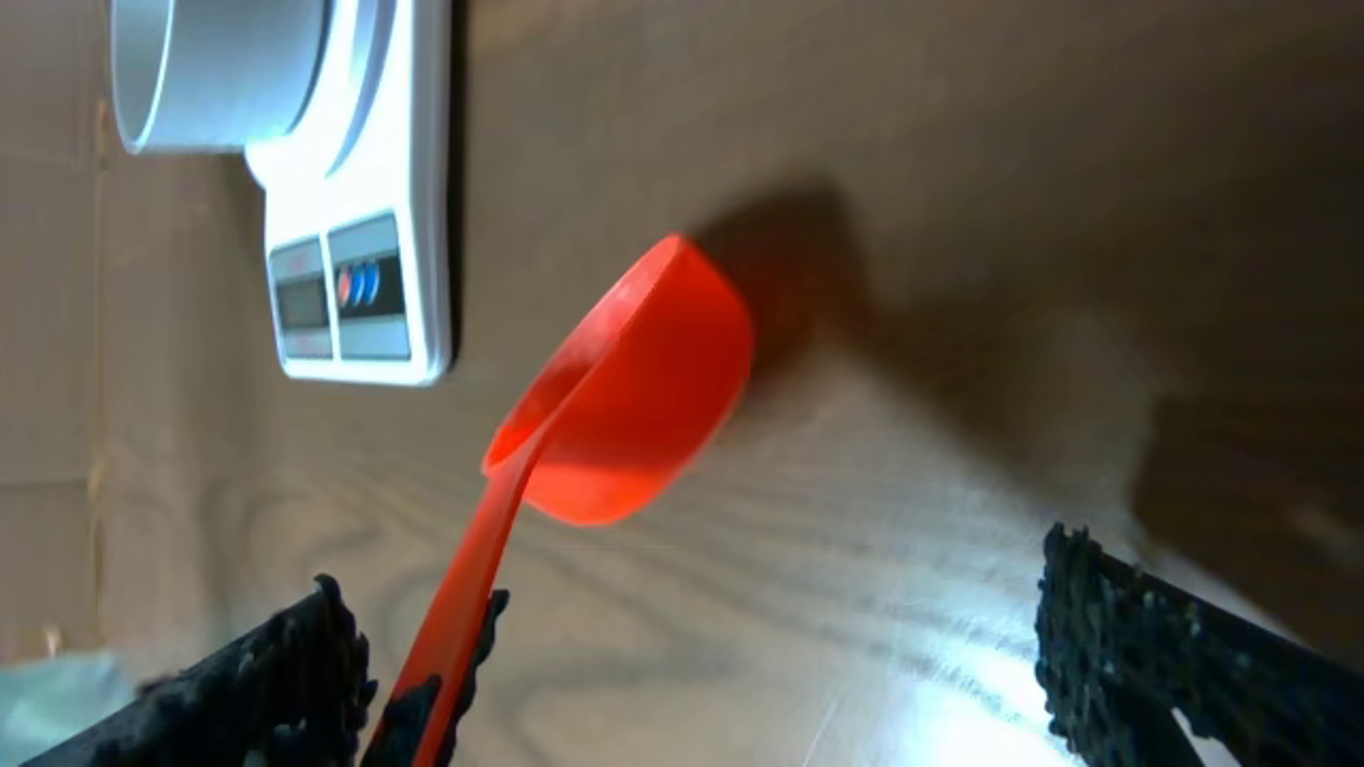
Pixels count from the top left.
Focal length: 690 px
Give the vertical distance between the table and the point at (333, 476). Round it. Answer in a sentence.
Its height is 0.00 m.
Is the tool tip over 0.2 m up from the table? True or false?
False
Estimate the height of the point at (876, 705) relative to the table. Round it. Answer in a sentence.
It's 0.00 m up.
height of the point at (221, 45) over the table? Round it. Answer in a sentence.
It's 0.07 m up.
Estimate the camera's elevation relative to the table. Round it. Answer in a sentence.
The camera is at 0.13 m.
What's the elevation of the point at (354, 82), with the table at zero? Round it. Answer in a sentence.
It's 0.03 m up.
